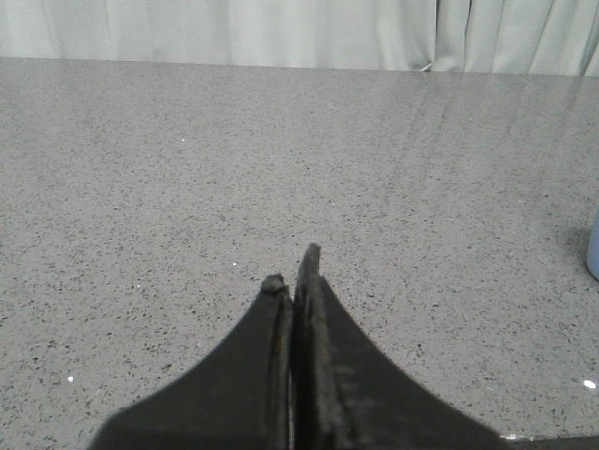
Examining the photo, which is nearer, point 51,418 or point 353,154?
point 51,418

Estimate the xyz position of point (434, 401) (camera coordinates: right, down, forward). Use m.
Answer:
(0.020, 0.029, 0.067)

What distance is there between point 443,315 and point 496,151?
0.296 meters

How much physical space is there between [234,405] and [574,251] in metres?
0.416

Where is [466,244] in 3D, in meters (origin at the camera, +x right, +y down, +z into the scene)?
(0.144, 0.035, 0.399)

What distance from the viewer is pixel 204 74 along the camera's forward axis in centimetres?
71.8

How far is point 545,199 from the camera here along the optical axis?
0.468 m

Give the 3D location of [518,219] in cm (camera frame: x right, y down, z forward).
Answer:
(20.6, 1.5, 43.5)

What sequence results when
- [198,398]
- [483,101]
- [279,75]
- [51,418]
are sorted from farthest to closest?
[279,75] → [483,101] → [51,418] → [198,398]

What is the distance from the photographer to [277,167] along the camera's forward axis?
0.492 m

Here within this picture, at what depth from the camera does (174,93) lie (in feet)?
2.120

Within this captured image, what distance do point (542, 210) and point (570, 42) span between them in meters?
0.501

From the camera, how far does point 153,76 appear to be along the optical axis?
697 mm

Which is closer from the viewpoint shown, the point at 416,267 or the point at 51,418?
the point at 51,418

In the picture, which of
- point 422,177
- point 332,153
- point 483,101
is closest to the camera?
point 422,177

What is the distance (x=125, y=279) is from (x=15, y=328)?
7.4cm

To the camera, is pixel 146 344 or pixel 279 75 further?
pixel 279 75

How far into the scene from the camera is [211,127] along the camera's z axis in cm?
56.3

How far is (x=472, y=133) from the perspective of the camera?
0.593m

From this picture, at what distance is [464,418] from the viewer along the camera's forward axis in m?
0.063

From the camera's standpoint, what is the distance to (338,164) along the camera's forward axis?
0.505 metres

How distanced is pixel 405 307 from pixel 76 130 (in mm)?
424

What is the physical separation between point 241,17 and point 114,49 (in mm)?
208
